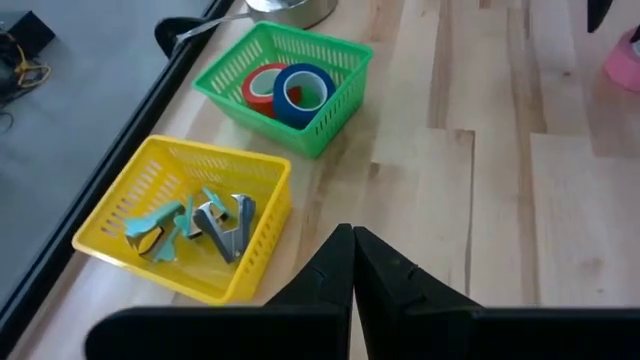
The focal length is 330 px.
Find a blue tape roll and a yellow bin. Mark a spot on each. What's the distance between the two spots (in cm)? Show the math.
Blue tape roll: at (299, 92), depth ≈ 33.5 cm
Yellow bin: at (150, 195), depth ≈ 31.3 cm
Difference in the image plane ≈ 17.8 cm
Depth difference = 33.5 - 31.3 = 2.2 cm
Straight-line distance = √(difference in the image plane² + depth difference²) = √(17.8² + 2.2²) = 17.9 cm
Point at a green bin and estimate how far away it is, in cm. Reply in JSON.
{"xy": [340, 60], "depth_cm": 32.0}
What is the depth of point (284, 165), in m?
0.250
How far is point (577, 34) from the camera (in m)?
0.328
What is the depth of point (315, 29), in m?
0.432
